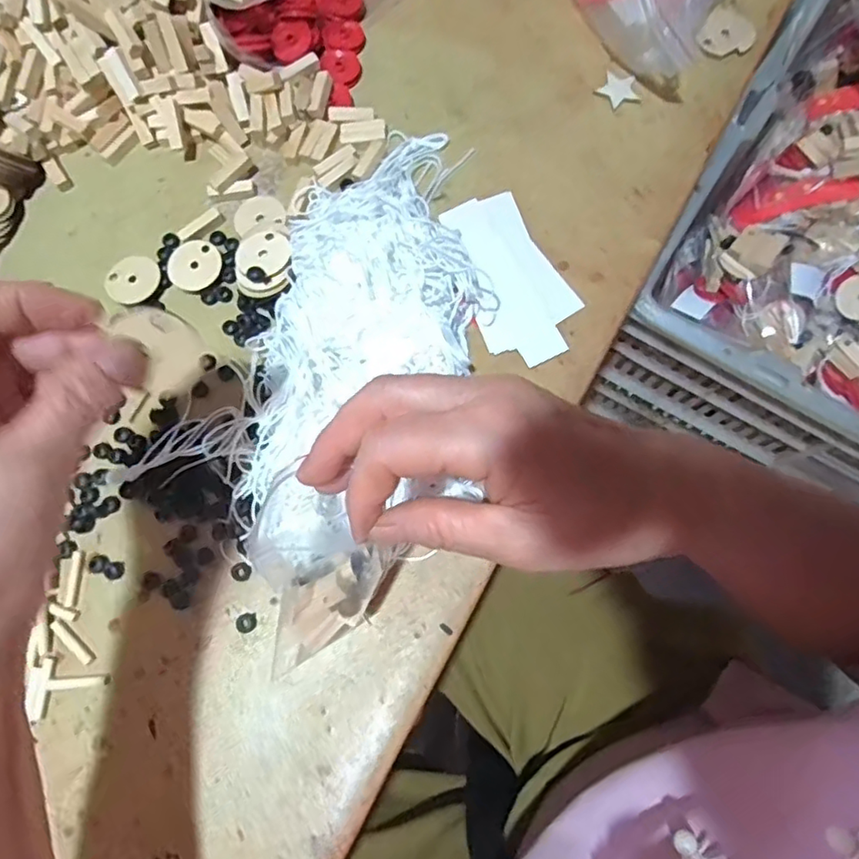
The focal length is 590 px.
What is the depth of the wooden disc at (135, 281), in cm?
37.7
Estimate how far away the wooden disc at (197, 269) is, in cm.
37.6
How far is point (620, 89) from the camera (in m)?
0.392
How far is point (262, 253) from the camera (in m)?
0.362
